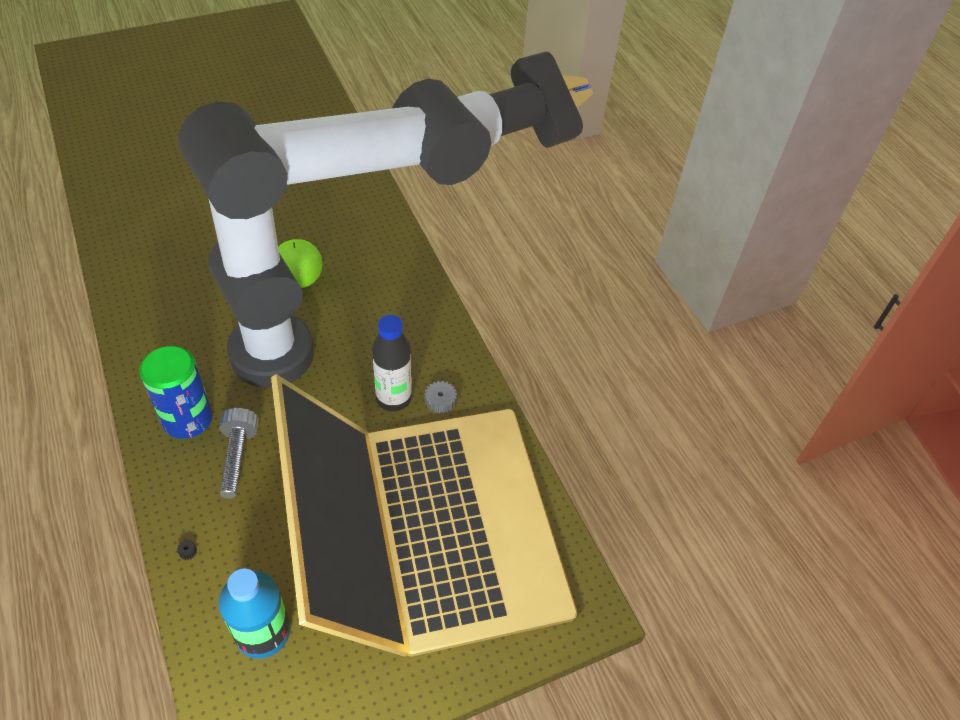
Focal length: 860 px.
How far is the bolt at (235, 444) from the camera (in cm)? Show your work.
Actual size ≈ 11.9 cm
Endpoints: (228, 497), (241, 408)
Apparent size = sqrt((241 - 228)^2 + (497 - 408)^2) = 90 px
Distance from the camera = focal length * actual size / apparent size = 860 * 11.9 / 90 = 113.7 cm
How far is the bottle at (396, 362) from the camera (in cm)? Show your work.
Actual size ≈ 4.7 cm
Endpoints: (373, 363), (410, 362)
Apparent size = sqrt((410 - 373)^2 + (363 - 362)^2) = 37 px
Distance from the camera = focal length * actual size / apparent size = 860 * 4.7 / 37 = 109.2 cm
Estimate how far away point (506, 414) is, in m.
1.167
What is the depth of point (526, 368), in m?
2.416
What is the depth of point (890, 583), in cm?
207.2
